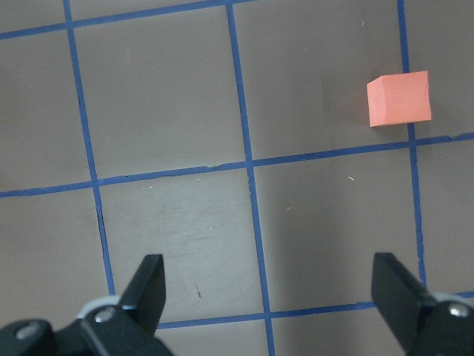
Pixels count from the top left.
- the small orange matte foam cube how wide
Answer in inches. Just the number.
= 3.1
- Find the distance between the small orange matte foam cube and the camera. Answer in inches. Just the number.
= 17.5
